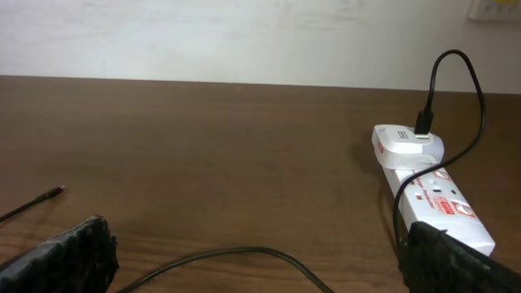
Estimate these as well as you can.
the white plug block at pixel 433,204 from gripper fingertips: 27.5 centimetres
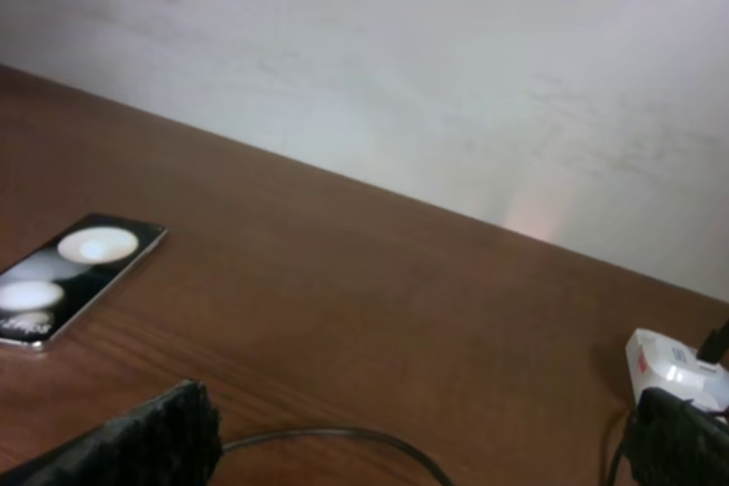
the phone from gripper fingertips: 36.4 centimetres
